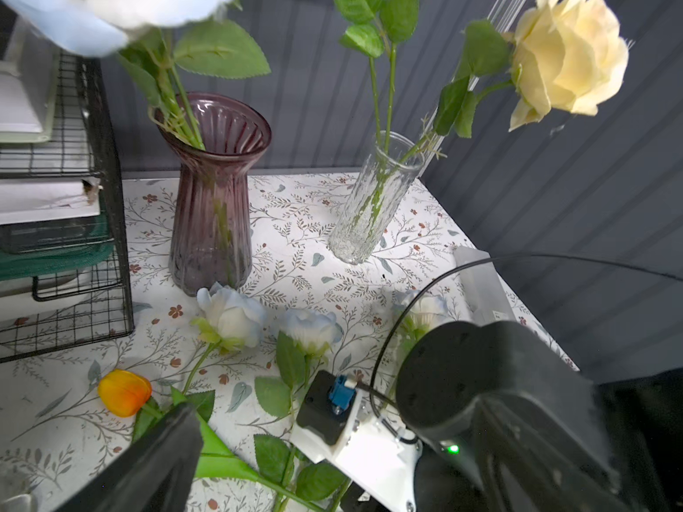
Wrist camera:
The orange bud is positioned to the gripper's left.
